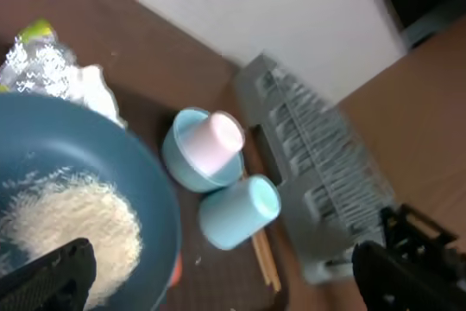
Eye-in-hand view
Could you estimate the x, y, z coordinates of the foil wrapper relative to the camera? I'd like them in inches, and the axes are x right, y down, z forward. (-6.8, -3.3, 10.8)
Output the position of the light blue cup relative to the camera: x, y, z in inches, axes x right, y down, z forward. (0.7, 2.5, 12.7)
